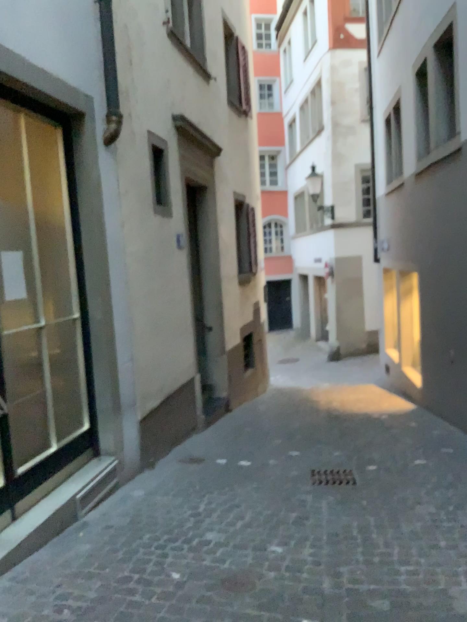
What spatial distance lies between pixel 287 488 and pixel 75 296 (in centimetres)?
218

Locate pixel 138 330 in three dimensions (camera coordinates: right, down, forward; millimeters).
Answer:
(-798, 224, 4453)

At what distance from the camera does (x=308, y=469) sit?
4.43 metres

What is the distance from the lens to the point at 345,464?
453 centimetres

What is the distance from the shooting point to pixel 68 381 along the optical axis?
12.3 feet

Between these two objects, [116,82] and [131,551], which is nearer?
[131,551]

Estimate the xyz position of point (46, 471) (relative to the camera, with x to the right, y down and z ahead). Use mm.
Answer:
(-1192, 1071, 3350)

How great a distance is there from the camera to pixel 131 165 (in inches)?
175

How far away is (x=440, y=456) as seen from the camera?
4586mm

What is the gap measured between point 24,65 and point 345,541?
131 inches

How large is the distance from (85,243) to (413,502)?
118 inches

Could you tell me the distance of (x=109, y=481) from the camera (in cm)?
386

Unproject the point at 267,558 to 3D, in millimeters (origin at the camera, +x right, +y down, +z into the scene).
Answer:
(192, 1394, 2863)

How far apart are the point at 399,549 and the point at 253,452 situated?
6.93ft

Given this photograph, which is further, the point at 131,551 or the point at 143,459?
the point at 143,459

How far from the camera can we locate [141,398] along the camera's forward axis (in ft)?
15.1

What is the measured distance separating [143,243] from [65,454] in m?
1.91

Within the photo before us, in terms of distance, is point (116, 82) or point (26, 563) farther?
point (116, 82)

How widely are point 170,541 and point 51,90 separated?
2816mm

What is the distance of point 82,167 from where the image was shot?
3852mm

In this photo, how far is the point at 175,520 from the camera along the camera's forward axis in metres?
3.37
